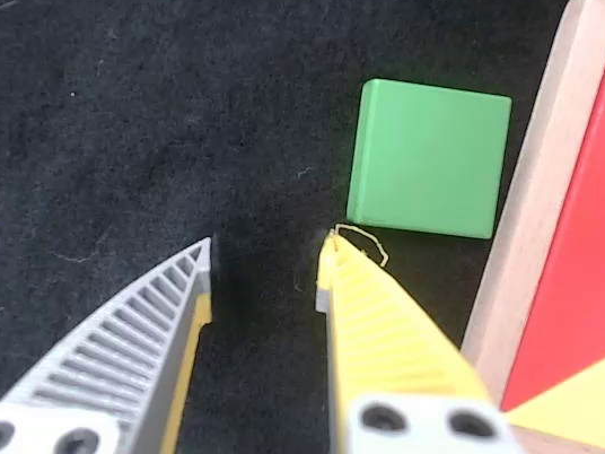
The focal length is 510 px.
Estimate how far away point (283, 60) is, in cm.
12.6
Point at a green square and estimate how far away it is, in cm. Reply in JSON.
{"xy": [429, 156], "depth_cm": 12.2}
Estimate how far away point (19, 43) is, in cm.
12.3
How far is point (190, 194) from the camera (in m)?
0.13
